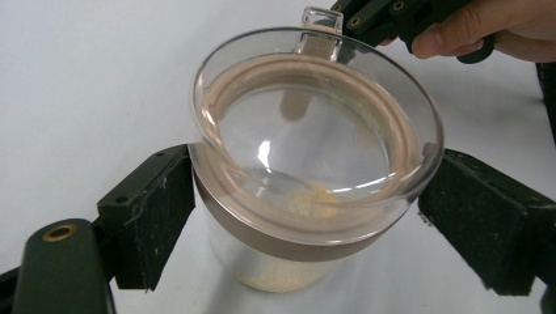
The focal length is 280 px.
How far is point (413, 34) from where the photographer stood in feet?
0.511

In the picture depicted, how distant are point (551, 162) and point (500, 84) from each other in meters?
0.087

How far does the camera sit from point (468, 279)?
169 millimetres

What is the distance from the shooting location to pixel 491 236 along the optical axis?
0.071 metres

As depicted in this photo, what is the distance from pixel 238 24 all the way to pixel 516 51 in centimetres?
22.3

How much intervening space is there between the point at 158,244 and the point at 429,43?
17.2cm

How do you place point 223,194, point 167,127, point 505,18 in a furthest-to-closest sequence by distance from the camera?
point 167,127 > point 505,18 > point 223,194

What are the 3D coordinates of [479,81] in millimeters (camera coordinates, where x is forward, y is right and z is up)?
(269, 194, 72)

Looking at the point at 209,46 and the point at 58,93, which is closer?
the point at 58,93

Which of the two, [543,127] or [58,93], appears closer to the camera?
[58,93]

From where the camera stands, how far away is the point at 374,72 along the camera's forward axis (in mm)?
110

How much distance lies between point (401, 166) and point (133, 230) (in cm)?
7.8

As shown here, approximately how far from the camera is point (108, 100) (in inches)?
8.15

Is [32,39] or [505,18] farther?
[32,39]

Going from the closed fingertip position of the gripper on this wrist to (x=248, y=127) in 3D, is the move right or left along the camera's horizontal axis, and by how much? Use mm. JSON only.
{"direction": "left", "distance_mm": 20}

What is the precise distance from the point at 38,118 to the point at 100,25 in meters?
0.108

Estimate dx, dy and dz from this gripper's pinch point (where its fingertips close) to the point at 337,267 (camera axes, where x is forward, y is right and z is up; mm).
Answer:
(51, 25, -58)

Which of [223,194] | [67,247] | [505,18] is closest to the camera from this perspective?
[67,247]

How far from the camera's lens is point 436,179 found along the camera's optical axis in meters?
0.088

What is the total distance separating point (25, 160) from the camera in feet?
0.574

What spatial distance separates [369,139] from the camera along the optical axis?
99mm

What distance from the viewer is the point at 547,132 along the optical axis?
0.799 ft

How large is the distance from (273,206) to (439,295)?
146 mm

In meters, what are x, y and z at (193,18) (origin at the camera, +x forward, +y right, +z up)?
(0.270, -0.080, 0.132)

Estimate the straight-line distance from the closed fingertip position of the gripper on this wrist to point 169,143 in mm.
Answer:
118

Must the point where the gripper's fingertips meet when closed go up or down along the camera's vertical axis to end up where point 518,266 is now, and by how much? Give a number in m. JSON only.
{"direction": "down", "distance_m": 0.020}

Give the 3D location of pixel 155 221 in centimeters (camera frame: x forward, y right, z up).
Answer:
(7.2, -3.1, -1.7)
